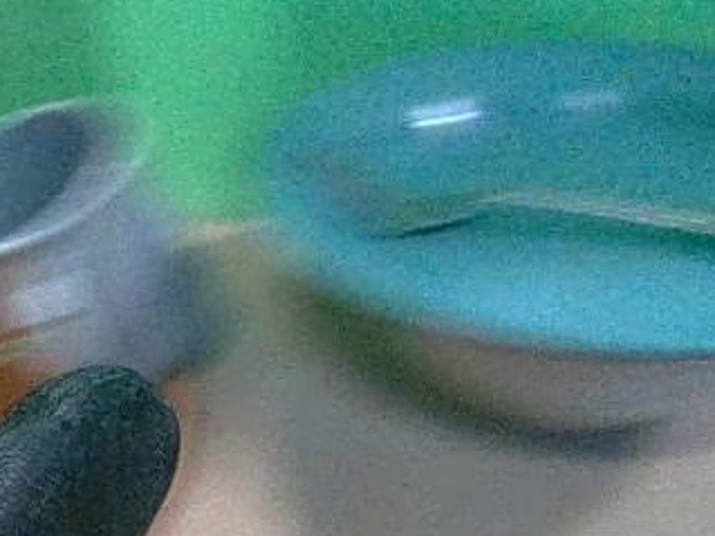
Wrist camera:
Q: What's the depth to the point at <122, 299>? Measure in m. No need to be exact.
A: It's 0.28 m away.
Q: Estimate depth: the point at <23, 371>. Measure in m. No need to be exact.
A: 0.26 m, roughly.
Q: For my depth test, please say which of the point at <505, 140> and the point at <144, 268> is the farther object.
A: It would be the point at <505, 140>.
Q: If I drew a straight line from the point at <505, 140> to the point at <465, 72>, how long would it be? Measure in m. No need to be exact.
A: My estimate is 0.03 m.
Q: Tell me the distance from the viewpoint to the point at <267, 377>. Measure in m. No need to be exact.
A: I'd say 0.33 m.
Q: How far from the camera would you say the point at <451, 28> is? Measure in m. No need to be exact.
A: I'd say 0.39 m.
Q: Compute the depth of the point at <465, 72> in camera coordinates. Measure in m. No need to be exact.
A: It's 0.36 m away.
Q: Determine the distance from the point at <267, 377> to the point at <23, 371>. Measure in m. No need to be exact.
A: They're about 0.10 m apart.
